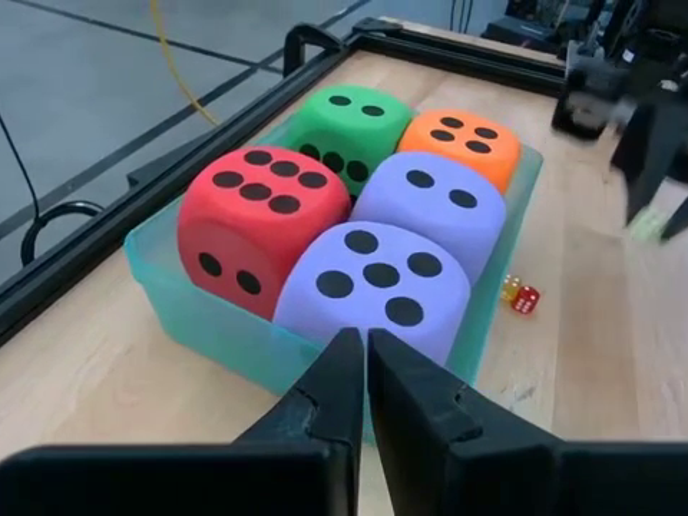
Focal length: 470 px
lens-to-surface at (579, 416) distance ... 26.9 centimetres
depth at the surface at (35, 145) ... 183.3 centimetres
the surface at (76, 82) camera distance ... 226.4 centimetres
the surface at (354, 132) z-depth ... 30.1 centimetres
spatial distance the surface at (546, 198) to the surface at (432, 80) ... 25.3 centimetres
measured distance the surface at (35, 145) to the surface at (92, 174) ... 34.1 centimetres
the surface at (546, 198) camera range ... 43.2 centimetres
